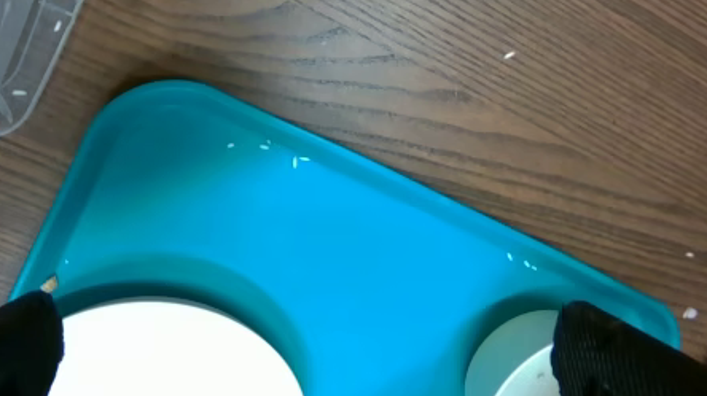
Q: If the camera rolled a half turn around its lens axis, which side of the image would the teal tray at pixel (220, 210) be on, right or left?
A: Right.
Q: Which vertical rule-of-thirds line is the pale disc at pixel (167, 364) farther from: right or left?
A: Right.
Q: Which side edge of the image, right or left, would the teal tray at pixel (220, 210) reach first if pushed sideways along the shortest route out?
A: Left.
